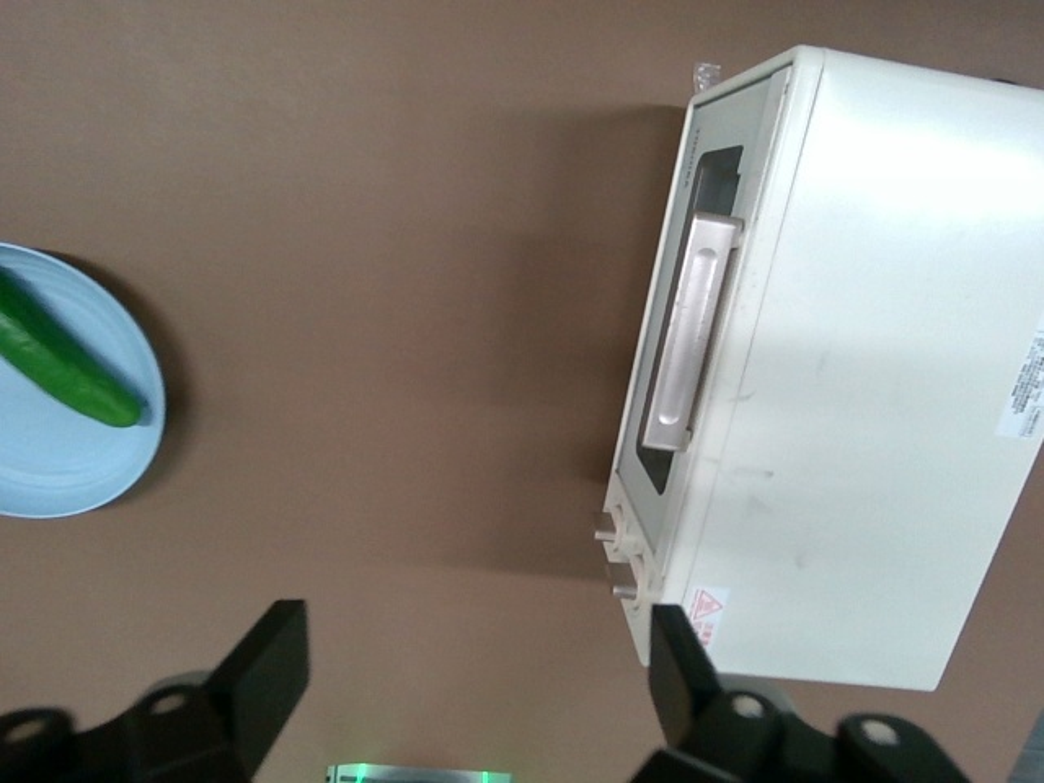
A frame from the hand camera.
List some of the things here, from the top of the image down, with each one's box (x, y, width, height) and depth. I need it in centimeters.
1. white toaster oven: [595, 47, 449, 643], 34.7 cm
2. light blue plate: [0, 243, 165, 276], 52.6 cm
3. green cucumber: [0, 271, 142, 156], 46.0 cm

